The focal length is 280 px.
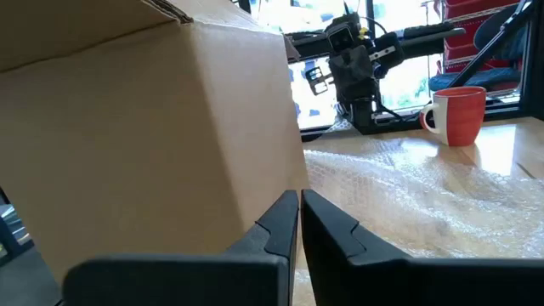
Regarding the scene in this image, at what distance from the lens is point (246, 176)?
0.214 m

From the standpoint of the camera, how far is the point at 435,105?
539 mm

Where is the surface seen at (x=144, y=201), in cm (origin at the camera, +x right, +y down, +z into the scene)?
(-10.2, 3.5, 21.4)

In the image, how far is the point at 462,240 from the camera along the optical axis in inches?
12.19

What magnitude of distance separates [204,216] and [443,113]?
0.508 meters

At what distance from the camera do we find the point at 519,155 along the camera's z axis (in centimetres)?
45.2

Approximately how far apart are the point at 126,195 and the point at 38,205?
0.093 m

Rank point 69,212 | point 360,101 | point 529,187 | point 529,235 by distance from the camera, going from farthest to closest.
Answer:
point 360,101, point 529,187, point 529,235, point 69,212

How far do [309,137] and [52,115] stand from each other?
2.027 ft

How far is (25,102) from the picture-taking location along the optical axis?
0.658 feet

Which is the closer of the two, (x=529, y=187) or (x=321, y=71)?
(x=529, y=187)

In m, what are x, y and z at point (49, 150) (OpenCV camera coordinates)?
(-0.175, -0.004, 0.213)

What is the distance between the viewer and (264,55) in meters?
0.279

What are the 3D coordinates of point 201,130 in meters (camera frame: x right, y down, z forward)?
(-0.048, -0.017, 0.182)

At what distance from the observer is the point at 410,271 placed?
35mm

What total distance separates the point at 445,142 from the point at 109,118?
1.918 feet

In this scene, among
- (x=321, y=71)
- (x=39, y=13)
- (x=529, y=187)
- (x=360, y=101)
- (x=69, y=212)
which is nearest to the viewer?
(x=39, y=13)

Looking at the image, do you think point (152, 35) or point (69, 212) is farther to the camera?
point (69, 212)

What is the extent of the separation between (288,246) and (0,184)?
0.983ft

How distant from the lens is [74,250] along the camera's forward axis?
0.250m

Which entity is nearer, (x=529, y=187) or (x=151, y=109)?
(x=151, y=109)

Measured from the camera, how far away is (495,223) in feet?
1.058
